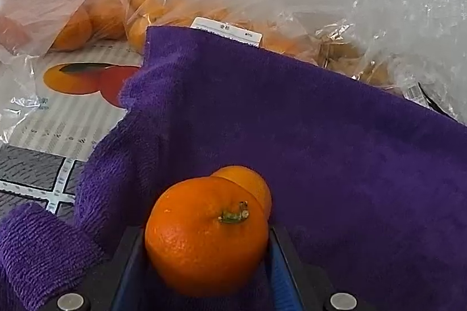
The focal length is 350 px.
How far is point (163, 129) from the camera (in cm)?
16.3
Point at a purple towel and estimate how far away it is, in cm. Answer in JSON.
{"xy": [386, 194], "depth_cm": 20.4}
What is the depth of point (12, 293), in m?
0.101
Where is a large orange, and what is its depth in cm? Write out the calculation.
Location: (206, 232)
Opposite edges: (145, 236), (267, 236)
Span in pixels = 267 - 145 = 122 px
True span ~ 3.8 cm
Distance from the camera = focal length * true span / span in pixels = 350 * 3.8 / 122 = 10.9 cm
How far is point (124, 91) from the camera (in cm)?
18.1
